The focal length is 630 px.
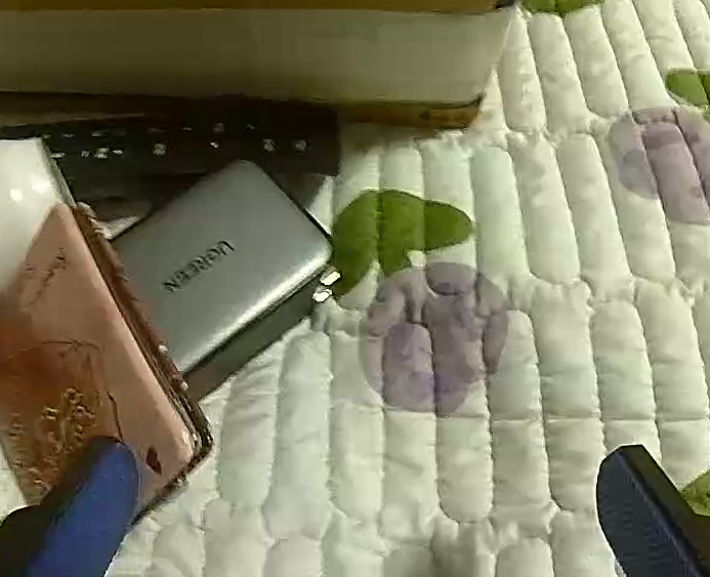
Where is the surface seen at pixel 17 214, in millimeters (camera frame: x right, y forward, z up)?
(-83, 140, 18)

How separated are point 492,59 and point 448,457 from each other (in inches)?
4.58

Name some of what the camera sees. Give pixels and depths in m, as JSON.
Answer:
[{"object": "floral quilted bedspread", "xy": [576, 301], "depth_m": 0.167}, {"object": "pink box", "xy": [84, 342], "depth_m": 0.127}, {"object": "grey power bank", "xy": [217, 281], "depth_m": 0.154}]

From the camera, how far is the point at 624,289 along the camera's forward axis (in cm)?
16.5

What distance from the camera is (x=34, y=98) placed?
0.205m

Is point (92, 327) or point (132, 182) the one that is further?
point (132, 182)

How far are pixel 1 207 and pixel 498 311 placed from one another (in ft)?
0.439

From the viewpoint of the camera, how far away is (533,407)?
158 millimetres

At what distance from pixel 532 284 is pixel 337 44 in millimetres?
86

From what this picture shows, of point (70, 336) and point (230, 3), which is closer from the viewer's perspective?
point (70, 336)

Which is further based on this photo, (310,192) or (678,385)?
(310,192)

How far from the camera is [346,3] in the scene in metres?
0.151

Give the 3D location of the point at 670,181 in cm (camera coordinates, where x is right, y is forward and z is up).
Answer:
(9.7, 17.6, 3.3)

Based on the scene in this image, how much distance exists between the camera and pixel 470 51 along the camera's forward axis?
0.169 m

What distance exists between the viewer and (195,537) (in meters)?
0.144

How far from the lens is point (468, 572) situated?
14.2cm

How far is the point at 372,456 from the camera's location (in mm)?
158

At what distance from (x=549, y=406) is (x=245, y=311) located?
0.081m
